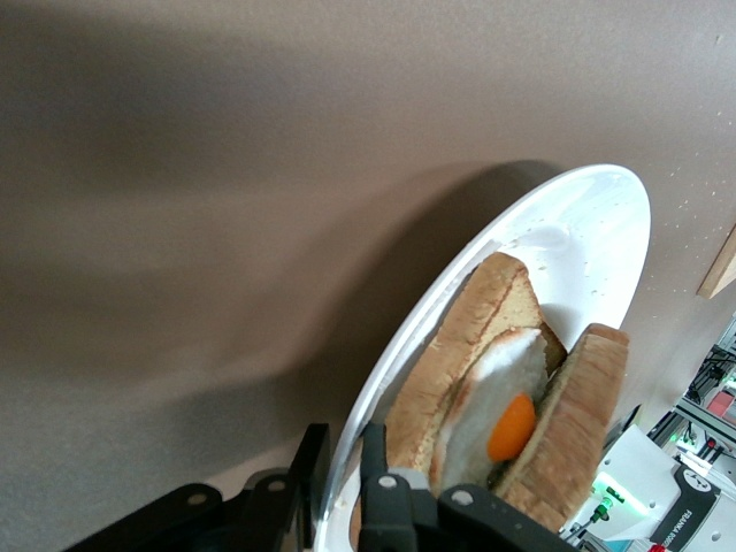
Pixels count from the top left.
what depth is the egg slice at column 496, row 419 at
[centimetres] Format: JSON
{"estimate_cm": 18.8}
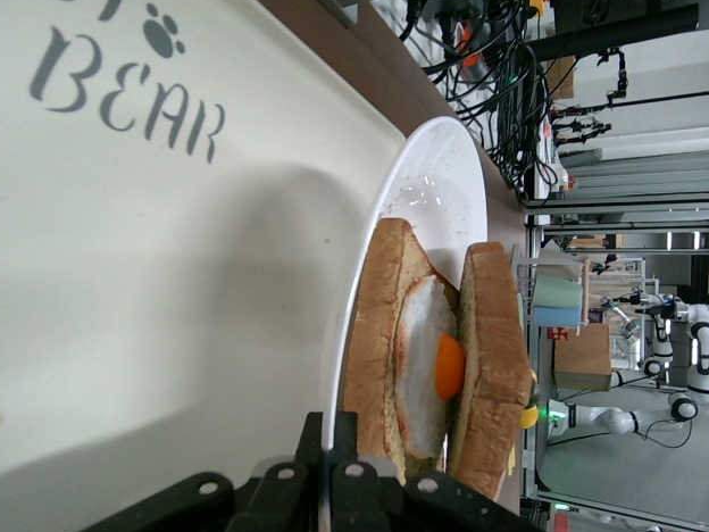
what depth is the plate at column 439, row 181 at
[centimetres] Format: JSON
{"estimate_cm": 24.9}
